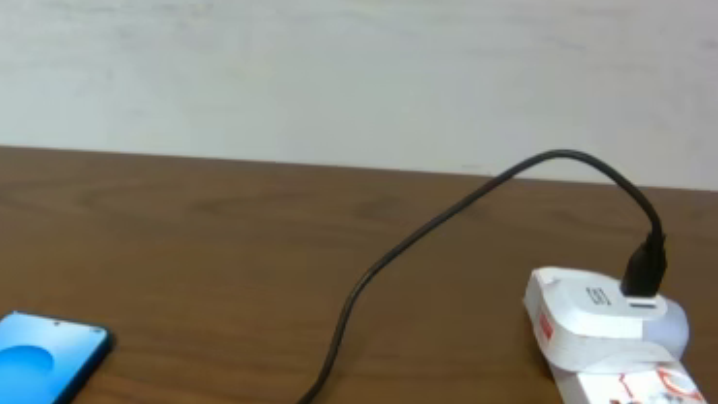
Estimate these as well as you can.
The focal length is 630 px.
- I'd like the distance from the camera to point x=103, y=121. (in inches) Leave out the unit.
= 23.7
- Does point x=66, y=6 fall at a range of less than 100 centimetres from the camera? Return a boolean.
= True
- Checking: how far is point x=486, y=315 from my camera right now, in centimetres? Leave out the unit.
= 41.4
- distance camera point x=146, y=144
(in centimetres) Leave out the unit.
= 61.2
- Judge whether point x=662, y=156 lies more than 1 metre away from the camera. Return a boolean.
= False
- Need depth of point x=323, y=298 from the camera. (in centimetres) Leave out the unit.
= 41.5
